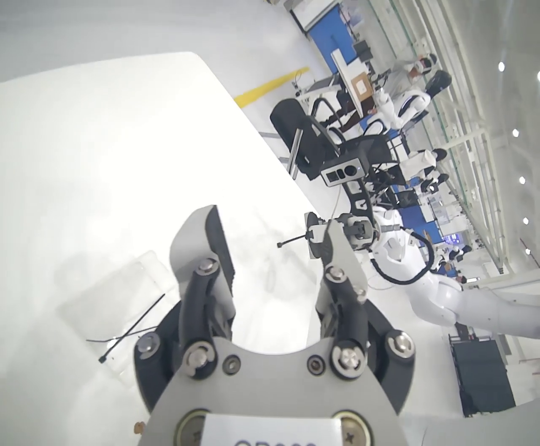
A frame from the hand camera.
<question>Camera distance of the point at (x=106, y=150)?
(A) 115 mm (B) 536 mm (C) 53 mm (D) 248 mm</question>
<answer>D</answer>
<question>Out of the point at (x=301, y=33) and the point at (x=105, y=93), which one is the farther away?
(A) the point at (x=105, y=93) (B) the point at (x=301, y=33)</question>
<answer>B</answer>
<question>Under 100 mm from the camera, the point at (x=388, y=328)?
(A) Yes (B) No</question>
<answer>A</answer>
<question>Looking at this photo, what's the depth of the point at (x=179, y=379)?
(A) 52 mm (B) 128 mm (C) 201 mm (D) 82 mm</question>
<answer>A</answer>
